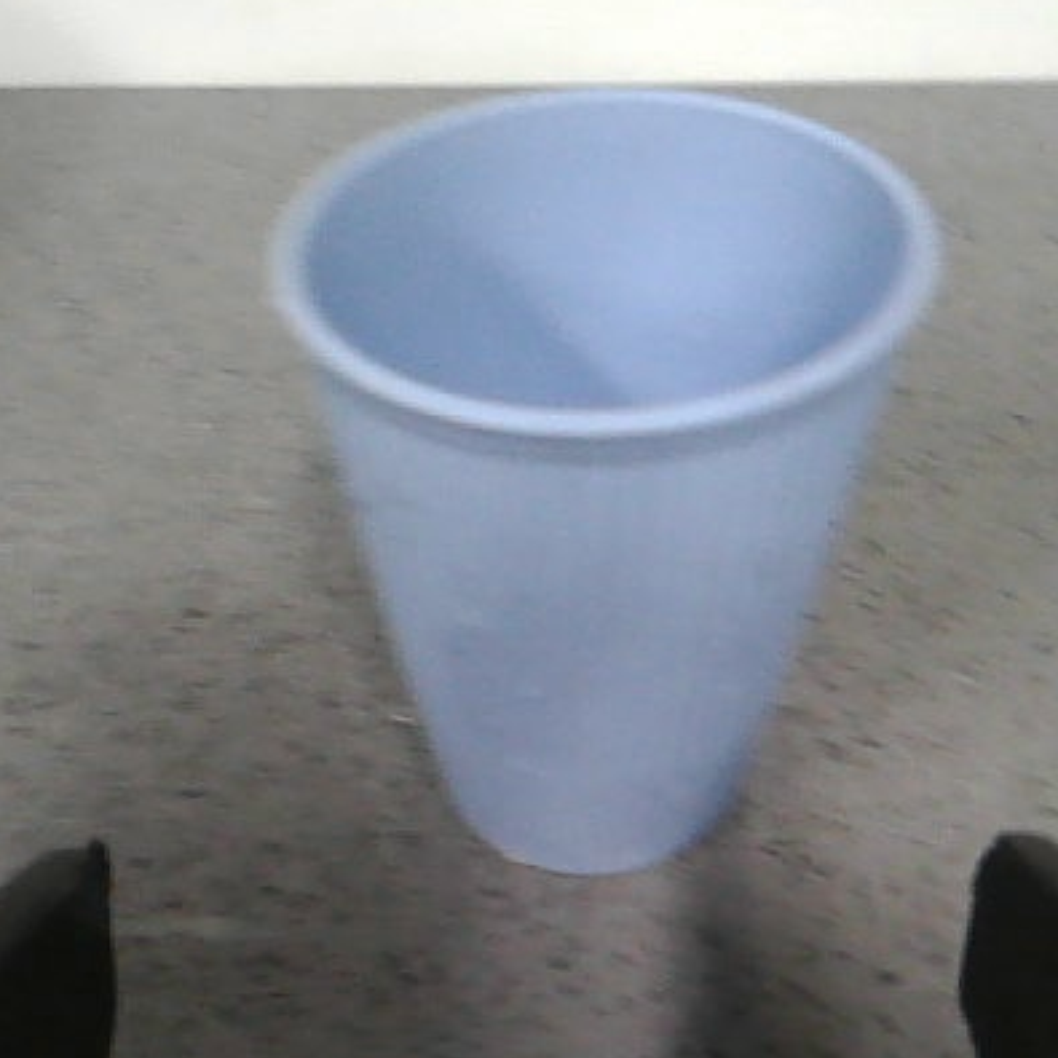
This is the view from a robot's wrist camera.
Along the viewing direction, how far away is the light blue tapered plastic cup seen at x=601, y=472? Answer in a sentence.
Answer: The distance from the camera to the light blue tapered plastic cup seen at x=601, y=472 is 0.143 metres.
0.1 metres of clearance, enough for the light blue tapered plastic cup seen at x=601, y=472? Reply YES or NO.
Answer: YES
